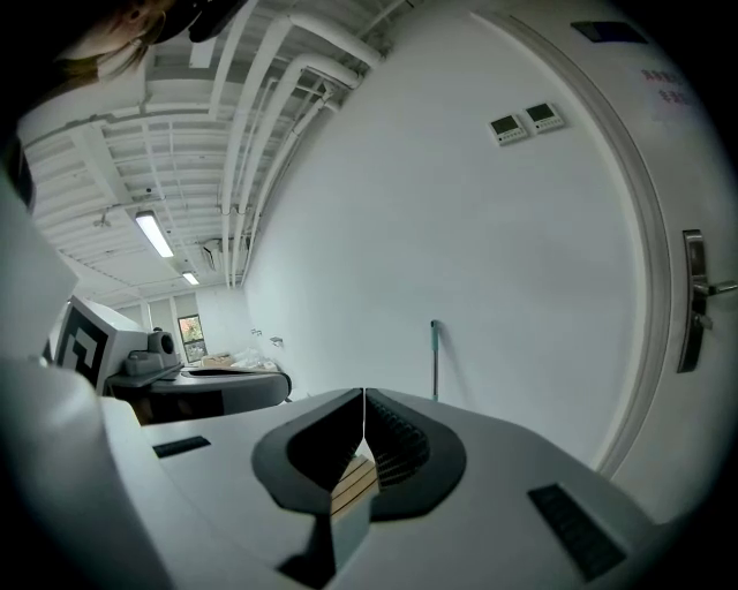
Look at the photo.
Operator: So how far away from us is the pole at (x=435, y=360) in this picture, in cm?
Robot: 58.8 cm.
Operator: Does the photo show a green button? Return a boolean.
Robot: False
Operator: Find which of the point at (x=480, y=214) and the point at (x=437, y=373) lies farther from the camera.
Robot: The point at (x=437, y=373).
